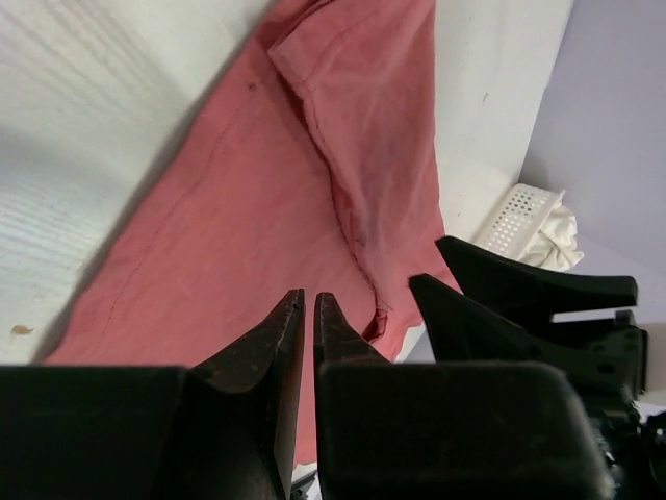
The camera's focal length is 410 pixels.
Q1. Give me the depth of the rose cloth at (238, 197). (Unit: inches) No need to be exact. Answer in JSON.
A1. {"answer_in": 8}

